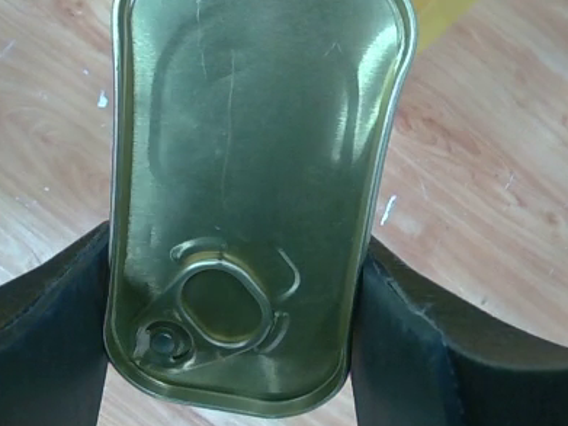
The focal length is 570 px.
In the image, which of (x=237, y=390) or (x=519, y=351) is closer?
(x=519, y=351)

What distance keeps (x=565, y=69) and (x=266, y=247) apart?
44.7 cm

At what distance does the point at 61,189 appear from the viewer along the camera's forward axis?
46.0 cm

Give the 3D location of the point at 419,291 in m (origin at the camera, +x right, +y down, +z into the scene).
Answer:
(0.023, 0.013, 0.100)

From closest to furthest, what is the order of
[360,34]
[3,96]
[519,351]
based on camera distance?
[519,351], [360,34], [3,96]

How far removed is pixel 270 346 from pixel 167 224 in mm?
34

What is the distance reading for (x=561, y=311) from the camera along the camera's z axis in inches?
18.89

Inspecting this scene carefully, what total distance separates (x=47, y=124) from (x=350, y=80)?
0.41 metres

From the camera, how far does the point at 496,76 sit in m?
0.47

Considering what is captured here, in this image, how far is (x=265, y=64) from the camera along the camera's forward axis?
10.7 centimetres

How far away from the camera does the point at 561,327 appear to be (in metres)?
0.48

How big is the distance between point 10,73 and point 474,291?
0.43 meters

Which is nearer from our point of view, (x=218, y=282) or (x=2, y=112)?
(x=218, y=282)

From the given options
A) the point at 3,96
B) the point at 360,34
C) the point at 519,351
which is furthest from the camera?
the point at 3,96

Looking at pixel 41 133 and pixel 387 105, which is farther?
pixel 41 133

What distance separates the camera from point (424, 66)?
0.47m

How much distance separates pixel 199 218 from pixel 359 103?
0.130ft

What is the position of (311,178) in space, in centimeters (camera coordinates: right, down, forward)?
(0.5, -0.7, 11.4)

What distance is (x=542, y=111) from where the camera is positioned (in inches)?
18.64

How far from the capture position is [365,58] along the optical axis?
0.11m

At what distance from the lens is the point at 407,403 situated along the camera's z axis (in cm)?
8.4

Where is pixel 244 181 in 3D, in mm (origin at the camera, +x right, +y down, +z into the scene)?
(-8, -7, 114)

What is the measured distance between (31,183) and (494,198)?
1.260 ft
